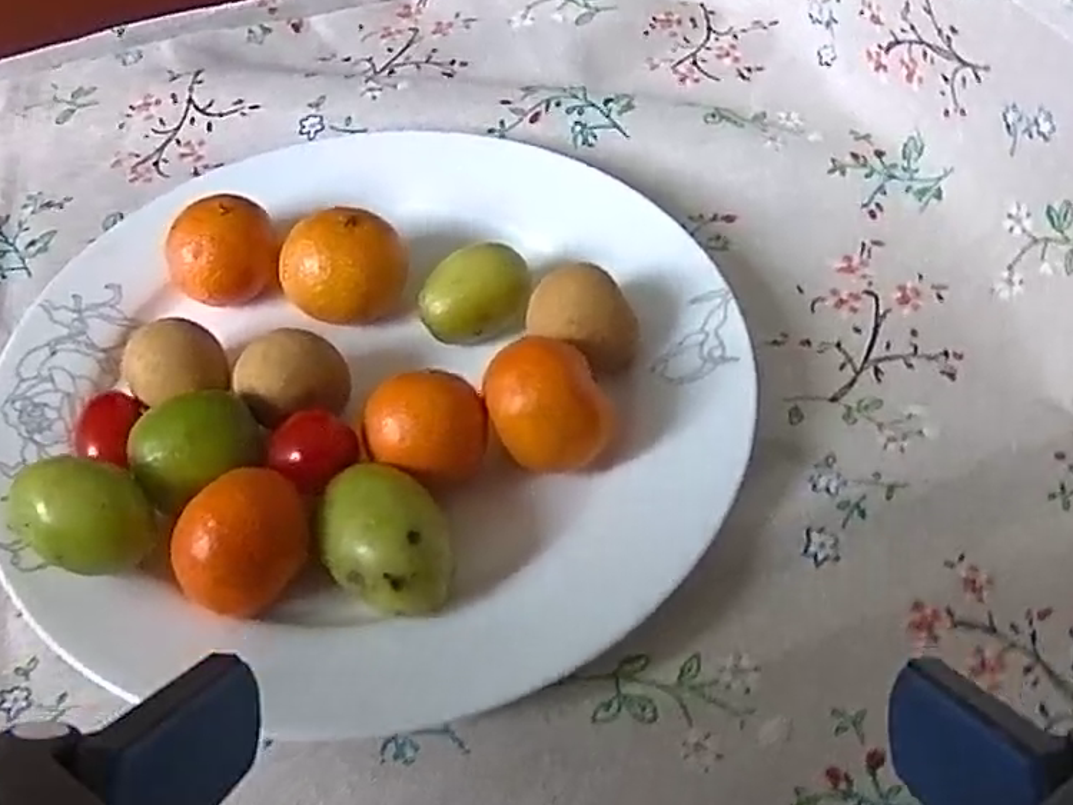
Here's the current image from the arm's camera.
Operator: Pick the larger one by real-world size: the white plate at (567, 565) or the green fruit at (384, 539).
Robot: The white plate
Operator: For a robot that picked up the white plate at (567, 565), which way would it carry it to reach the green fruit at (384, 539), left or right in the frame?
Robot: Left
